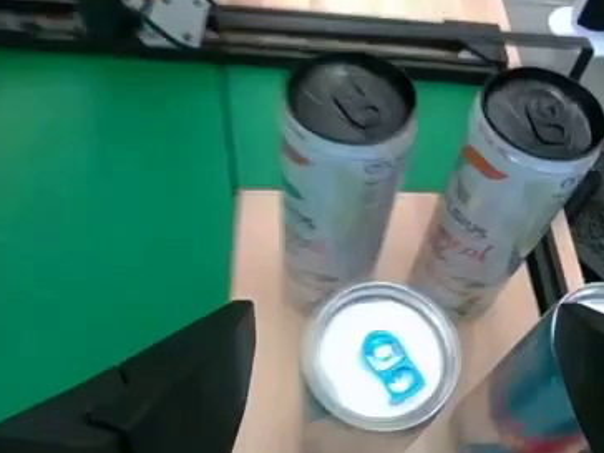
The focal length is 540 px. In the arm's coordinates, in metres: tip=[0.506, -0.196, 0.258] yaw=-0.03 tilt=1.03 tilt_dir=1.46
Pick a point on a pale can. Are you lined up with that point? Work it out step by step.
Pale can: at (349, 90)
Going straight down, the gripper lands at: (356, 439)
Gap right in the picture: about -0.008 m
Gap up in the picture: about 0.132 m
Picture right, in the arm's axes = (cos(yaw), sin(yaw)) = (cos(-0.03), sin(-0.03)) = (1.000, -0.030)
Picture up, in the arm's axes = (-sin(yaw), cos(yaw)) = (0.030, 1.000)
Move = gap right * picture right + gap up * picture up = -0.008 * (1.000, -0.030) + 0.132 * (0.030, 1.000) = (-0.004, 0.132) m
Goal = tip + move = (0.506, -0.196) + (-0.004, 0.132) = (0.502, -0.064) m
Length of the move = sqrt((-0.004)^2 + 0.132^2) = 0.132 m
Lined up (within 0.02 m)? 0.132 >= 0.02, so no
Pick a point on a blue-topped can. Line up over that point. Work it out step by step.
Blue-topped can: at (379, 355)
Going straight down, the gripper lands at: (356, 439)
Gap right in the picture: about 0.007 m
Gap up in the picture: about 0.026 m
Picture right, in the arm's axes = (cos(yaw), sin(yaw)) = (cos(-0.03), sin(-0.03)) = (1.000, -0.030)
Picture up, in the arm's axes = (-sin(yaw), cos(yaw)) = (0.030, 1.000)
Move = gap right * picture right + gap up * picture up = 0.007 * (1.000, -0.030) + 0.026 * (0.030, 1.000) = (0.008, 0.026) m
Goal = tip + move = (0.506, -0.196) + (0.008, 0.026) = (0.514, -0.170) m
Length of the move = sqrt(0.008^2 + 0.026^2) = 0.027 m
Lined up before the move (within 0.02 m)? 0.027 >= 0.02, so no
